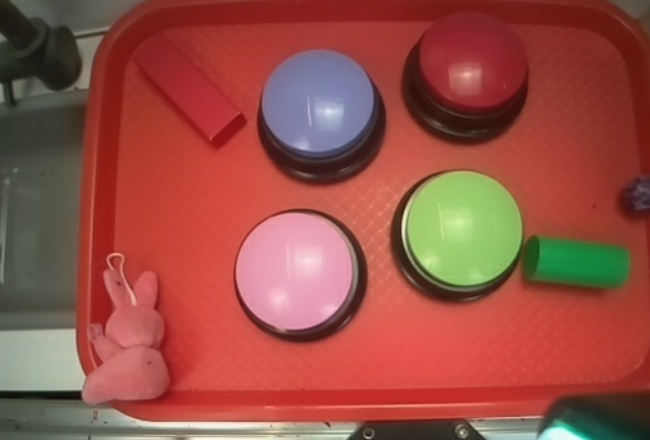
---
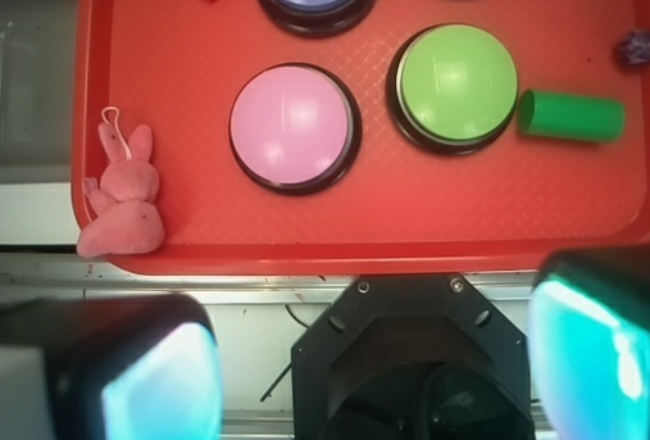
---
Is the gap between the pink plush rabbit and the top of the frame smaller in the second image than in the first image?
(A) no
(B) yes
B
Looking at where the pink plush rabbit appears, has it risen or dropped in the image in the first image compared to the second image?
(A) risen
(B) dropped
B
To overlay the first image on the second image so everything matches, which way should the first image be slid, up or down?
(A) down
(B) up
B
